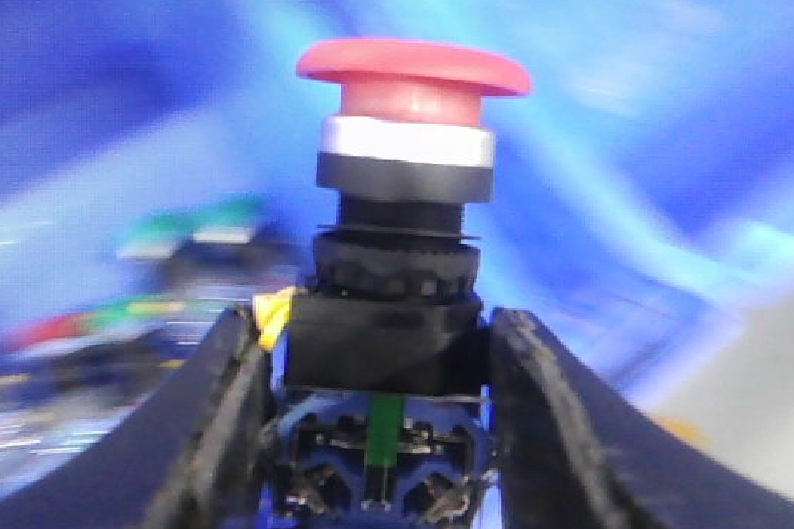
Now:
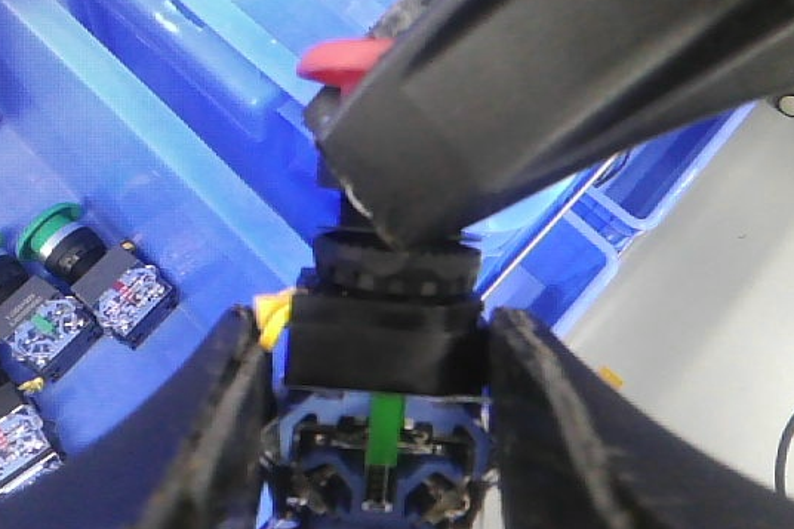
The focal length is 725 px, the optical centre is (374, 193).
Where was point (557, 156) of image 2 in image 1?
moved
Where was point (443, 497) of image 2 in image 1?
moved
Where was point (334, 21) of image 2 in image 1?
[500, 42]
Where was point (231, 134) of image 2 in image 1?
hidden
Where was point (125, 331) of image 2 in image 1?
hidden
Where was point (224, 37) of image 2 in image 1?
hidden
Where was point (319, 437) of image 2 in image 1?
moved
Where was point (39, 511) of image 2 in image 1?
on the gripper
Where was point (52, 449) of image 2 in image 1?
hidden
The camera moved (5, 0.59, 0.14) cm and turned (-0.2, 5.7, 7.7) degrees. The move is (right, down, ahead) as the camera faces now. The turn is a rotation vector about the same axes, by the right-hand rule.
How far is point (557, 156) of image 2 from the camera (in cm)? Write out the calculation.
In image 1: it moved, so can't triangulate
Depth ≈ 9.5 cm
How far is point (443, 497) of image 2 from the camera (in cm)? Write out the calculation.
In image 1: it moved, so can't triangulate
Depth ≈ 11.8 cm
